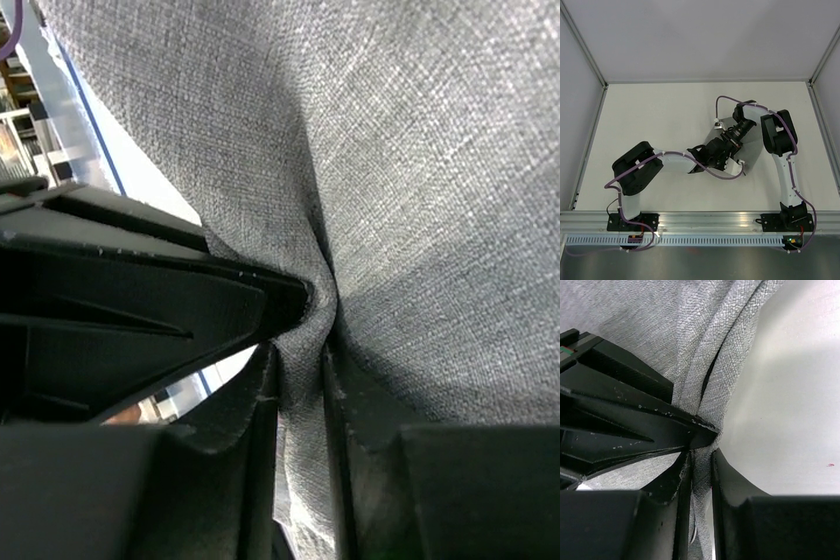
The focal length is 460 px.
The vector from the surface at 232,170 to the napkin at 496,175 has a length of 0.062 metres.
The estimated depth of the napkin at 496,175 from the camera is 0.074 metres.
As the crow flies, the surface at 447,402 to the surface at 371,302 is 0.029 metres.
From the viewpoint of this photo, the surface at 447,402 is 0.103 metres away.
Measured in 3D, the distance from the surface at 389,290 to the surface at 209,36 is 0.068 metres.
